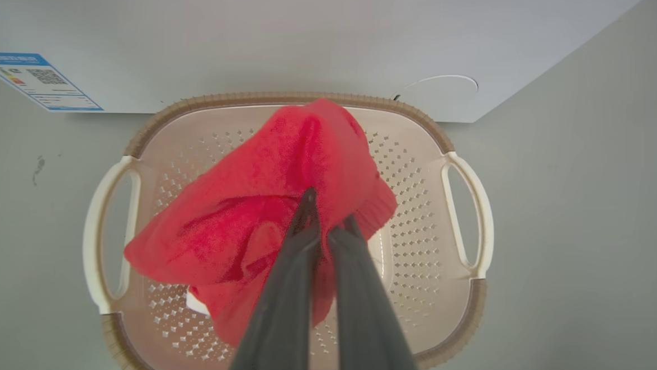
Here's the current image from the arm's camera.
For the log: distance between the basket at pixel <421, 207> and pixel <537, 122>? I need it in inches.
=> Approx. 13.8 inches.
Depth order question: does pixel <511, 171> come after the basket at pixel <421, 207> going away from the camera? (Y/N)
=> Y.
Does the camera see pixel <611, 58> from a shorter distance than pixel <556, 45>? (Y/N)
=> N.
Give the depth of pixel <430, 290> relative to the camera. I need it in inches.
=> Approx. 11.1 inches.
